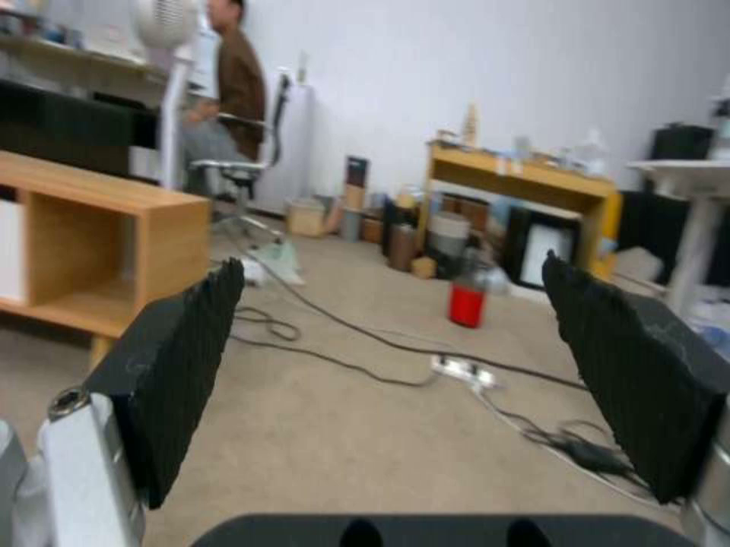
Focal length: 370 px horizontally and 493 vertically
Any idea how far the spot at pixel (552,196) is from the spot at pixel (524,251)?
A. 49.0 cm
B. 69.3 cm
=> A
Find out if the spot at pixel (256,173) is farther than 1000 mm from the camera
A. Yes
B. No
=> A
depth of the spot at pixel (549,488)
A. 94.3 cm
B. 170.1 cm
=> A
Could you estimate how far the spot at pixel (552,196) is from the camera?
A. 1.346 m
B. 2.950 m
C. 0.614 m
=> B
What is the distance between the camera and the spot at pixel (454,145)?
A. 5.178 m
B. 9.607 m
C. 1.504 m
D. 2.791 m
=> D
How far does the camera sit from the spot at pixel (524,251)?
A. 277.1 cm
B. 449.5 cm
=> A
